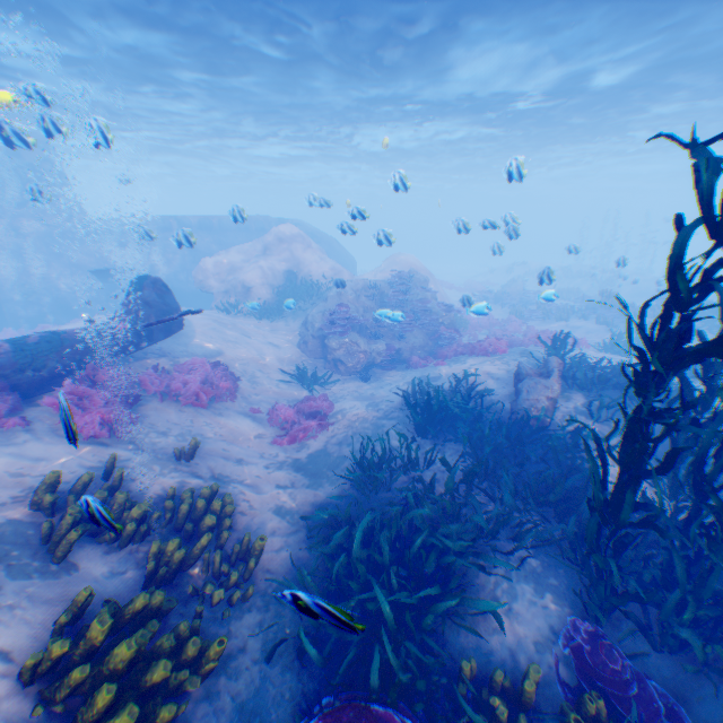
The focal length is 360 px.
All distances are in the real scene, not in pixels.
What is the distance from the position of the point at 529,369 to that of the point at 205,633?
366 inches

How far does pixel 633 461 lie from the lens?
412 cm

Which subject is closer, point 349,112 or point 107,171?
point 349,112

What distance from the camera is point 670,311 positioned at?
146 inches

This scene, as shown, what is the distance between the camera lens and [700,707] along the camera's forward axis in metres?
4.29

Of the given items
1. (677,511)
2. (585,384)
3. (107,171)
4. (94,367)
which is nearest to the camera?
(677,511)

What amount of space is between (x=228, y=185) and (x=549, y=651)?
68.9 metres

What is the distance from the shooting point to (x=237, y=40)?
14.4m

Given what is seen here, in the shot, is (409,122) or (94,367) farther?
(409,122)

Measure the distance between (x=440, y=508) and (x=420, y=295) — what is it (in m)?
13.6

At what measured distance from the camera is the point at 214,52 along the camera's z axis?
50.6 ft

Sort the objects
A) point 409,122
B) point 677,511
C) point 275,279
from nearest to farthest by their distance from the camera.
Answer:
point 677,511 < point 275,279 < point 409,122

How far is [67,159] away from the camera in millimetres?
38062

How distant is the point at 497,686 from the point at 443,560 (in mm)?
1479

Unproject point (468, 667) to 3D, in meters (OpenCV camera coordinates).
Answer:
(1.33, 3.81, 4.51)

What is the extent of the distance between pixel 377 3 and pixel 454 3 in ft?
8.49

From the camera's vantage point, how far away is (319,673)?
185 inches

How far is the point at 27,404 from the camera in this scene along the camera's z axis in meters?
7.40

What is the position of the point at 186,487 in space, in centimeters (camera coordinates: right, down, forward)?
(-327, 236, 677)

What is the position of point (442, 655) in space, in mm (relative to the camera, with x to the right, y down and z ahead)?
(1058, 3854, 4734)

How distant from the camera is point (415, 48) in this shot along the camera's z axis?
15.1 metres

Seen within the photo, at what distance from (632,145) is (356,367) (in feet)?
118

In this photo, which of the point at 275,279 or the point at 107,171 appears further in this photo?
the point at 107,171
